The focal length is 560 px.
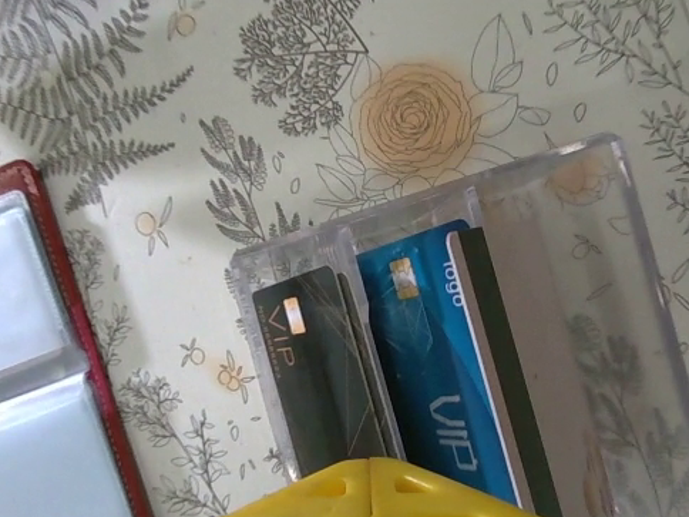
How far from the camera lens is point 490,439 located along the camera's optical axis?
0.424 ft

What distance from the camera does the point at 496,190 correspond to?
0.184 meters

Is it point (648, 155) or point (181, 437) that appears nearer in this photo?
point (648, 155)

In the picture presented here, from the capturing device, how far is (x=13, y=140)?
217 mm

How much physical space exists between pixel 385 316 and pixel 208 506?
10.6 cm

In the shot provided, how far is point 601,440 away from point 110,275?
0.182 metres

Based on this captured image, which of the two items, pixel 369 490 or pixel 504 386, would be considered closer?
pixel 369 490

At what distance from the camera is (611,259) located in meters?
0.178

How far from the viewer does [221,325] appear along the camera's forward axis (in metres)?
0.202

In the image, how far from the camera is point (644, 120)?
0.581 ft

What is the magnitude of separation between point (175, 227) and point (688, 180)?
17.5cm

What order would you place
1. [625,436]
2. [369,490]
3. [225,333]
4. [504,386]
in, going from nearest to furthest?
[369,490], [504,386], [625,436], [225,333]

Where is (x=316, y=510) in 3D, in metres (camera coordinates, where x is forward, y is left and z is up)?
(0.072, 0.004, -0.033)

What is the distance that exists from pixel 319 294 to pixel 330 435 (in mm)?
38

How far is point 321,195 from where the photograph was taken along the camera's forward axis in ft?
0.642

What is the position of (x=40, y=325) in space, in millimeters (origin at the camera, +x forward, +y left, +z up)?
(204, 111, -24)

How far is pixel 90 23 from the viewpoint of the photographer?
8.34 inches
